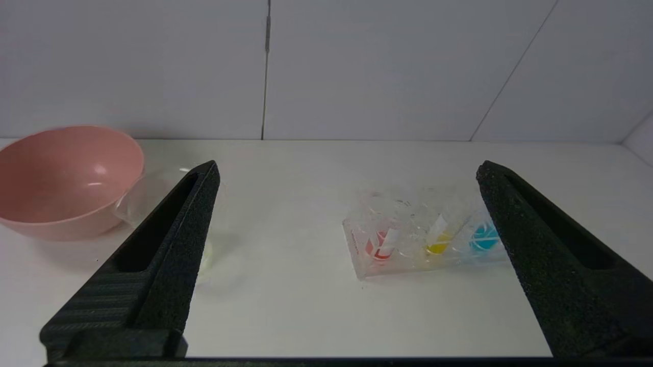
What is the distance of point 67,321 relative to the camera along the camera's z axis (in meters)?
0.06

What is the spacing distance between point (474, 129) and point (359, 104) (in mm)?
248

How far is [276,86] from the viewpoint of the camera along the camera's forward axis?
0.48m

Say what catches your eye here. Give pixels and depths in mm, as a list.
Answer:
- pink bowl [60,178]: 399 mm

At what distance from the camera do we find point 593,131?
2.268 ft

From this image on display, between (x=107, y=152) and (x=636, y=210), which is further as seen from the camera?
(x=636, y=210)

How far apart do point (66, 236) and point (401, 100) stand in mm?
482

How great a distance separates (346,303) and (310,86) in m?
0.31

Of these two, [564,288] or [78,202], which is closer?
[564,288]

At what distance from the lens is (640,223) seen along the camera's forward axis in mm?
552

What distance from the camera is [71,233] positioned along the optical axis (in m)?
0.33

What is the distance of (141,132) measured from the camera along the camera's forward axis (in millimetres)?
493

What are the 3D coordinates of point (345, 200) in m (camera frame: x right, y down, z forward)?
(0.033, 0.028, 0.490)

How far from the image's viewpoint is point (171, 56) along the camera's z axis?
1.366 feet

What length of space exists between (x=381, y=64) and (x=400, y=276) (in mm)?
300

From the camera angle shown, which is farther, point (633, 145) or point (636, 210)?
point (633, 145)

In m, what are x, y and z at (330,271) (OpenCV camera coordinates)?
(0.009, 0.112, 0.408)

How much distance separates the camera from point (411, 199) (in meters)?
0.50
